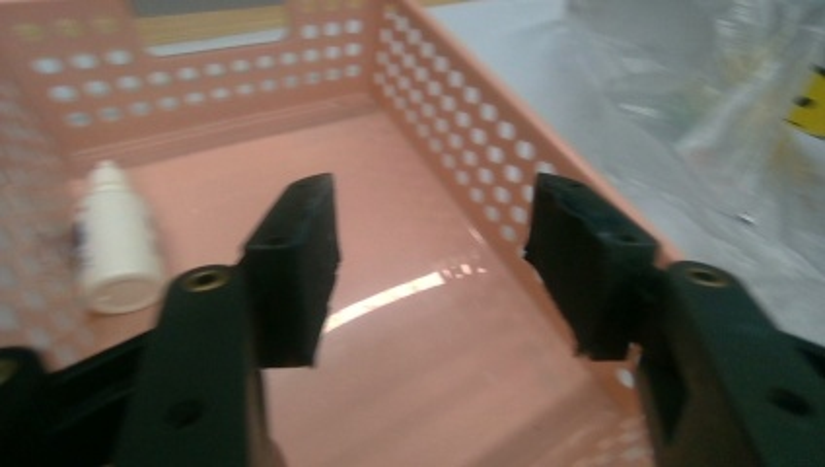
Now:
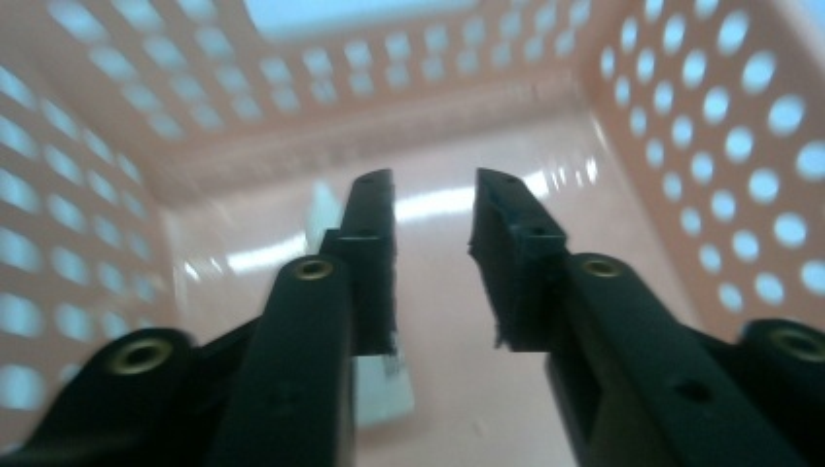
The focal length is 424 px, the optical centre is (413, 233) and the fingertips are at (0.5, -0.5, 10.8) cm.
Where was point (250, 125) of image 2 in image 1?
[140, 123]
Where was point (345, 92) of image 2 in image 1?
[211, 100]
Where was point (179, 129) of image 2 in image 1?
[88, 122]
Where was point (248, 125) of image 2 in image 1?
[139, 123]
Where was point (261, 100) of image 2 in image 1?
[152, 102]
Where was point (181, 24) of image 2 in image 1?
[95, 38]
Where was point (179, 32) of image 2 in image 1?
[93, 44]
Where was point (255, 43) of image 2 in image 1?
[146, 57]
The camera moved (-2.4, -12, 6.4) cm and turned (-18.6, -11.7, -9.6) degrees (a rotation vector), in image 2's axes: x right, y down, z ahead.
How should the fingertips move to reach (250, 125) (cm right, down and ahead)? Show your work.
Match in image 1: (140, 123)
Lens distortion: small
Without the rotation = (140, 123) rotated by (18.6, 11.7, 9.6) degrees = (251, -64)
Shift in y = -64 - 125 = -189 px
Pixels from centre = -64 - 233 = -297 px
Depth = (focal length * move down - pixels from centre * move ahead) / shift = (424 * (-12) - (-297) * 6.4) / (-189) = (-5088 - (-1900.8)) / (-189) = -3187.2 / (-189) = 16.9 cm
Right of the camera = (x - centre x) * depth / focal length = (250 - 413) * 16.9 / 424 = -6.5 cm
Down from the camera = (y - centre y) * depth / focal length = (125 - 233) * 16.9 / 424 = -4.3 cm
From the fingertips = (right, down, depth) - fingertips = (-6.5, -4.3, 16.9) - (0.5, -0.5, 10.8) = (-7.0, -3.8, 6.1) cm
Would the fingertips close on that exact spot? no
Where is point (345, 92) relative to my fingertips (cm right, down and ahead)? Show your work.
Match in image 1: (211, 100)
Lens distortion: small
Without the rotation = (211, 100) rotated by (18.6, 11.7, 9.6) degrees = (322, -88)
Shift in y = -88 - 92 = -180 px
Pixels from centre = -88 - 233 = -321 px
Depth = (focal length * move down - pixels from centre * move ahead) / shift = (424 * (-12) - (-321) * 6.4) / (-180) = (-5088 - (-2054.4)) / (-180) = -3033.6 / (-180) = 16.9 cm
Right of the camera = (x - centre x) * depth / focal length = (345 - 413) * 16.9 / 424 = -2.7 cm
Down from the camera = (y - centre y) * depth / focal length = (92 - 233) * 16.9 / 424 = -5.6 cm
From the fingertips = (right, down, depth) - fingertips = (-2.7, -5.6, 16.9) - (0.5, -0.5, 10.8) = (-3.2, -5.1, 6.1) cm
Would the fingertips close on that exact spot? no
